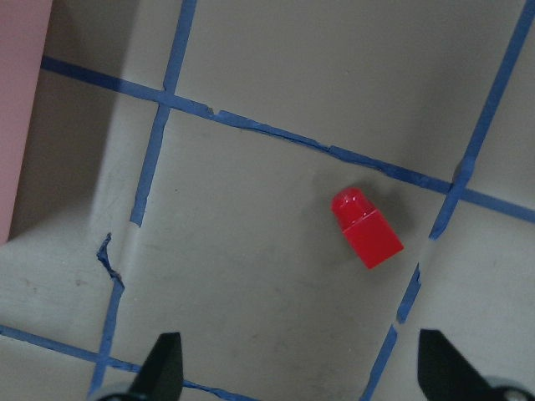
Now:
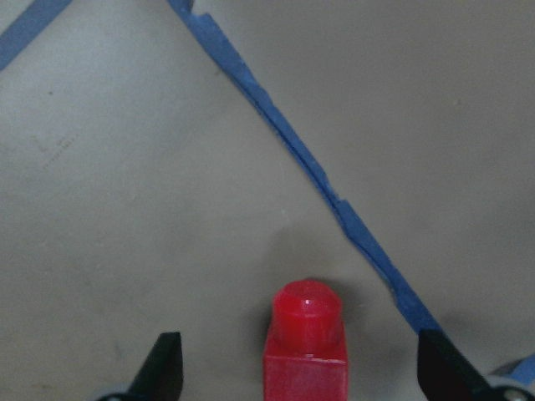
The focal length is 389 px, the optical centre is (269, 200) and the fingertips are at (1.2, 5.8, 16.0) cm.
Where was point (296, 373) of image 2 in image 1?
[360, 229]
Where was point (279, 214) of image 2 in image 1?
[308, 171]
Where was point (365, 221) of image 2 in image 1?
[347, 148]
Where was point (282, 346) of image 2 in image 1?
[347, 222]
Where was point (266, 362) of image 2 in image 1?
[345, 234]
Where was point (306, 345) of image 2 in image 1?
[356, 215]
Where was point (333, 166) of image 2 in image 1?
[316, 135]
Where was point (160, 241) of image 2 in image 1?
[264, 222]
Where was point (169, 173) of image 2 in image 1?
[249, 188]
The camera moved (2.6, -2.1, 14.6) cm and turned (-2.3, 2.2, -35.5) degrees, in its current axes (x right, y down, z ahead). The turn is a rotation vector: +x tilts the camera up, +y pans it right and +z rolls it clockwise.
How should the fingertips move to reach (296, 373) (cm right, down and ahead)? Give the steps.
Same point in image 1: (360, 229)
Lens distortion: small
With the camera's turn undone = (360, 229) rotated by (2.3, -2.2, 35.5) degrees = (316, 257)
Parallax in y = 257 - 373 = -116 px
Pixels from centre = 257 - 200 = 57 px
Depth = (focal length * move down - pixels from centre * move ahead) / parallax = (389 * (-2.1) - 57 * 14.6) / (-116) = (-816.9 - 832.2) / (-116) = -1649.1 / (-116) = 14.2 cm
Right of the camera = (x - centre x) * depth / focal length = (296 - 269) * 14.2 / 389 = 1.0 cm
Down from the camera = (y - centre y) * depth / focal length = (373 - 200) * 14.2 / 389 = 6.3 cm
From the fingertips = (right, down, depth) - fingertips = (1.0, 6.3, 14.2) - (1.2, 5.8, 16.0) = (-0.2, 0.5, -1.8) cm
Between the fingers? yes
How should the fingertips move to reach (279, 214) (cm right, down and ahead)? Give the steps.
Same point in image 1: (308, 171)
Lens distortion: small
With the camera's turn undone = (308, 171) rotated by (2.3, -2.2, 35.5) degrees = (308, 180)
Parallax in y = 180 - 214 = -34 px
Pixels from centre = 180 - 200 = -20 px
Depth = (focal length * move down - pixels from centre * move ahead) / parallax = (389 * (-2.1) - (-20) * 14.6) / (-34) = (-816.9 - (-292)) / (-34) = -524.9 / (-34) = 15.4 cm
Right of the camera = (x - centre x) * depth / focal length = (279 - 269) * 15.4 / 389 = 0.4 cm
Down from the camera = (y - centre y) * depth / focal length = (214 - 200) * 15.4 / 389 = 0.6 cm
From the fingertips = (right, down, depth) - fingertips = (0.4, 0.6, 15.4) - (1.2, 5.8, 16.0) = (-0.8, -5.2, -0.6) cm
Between the fingers? no
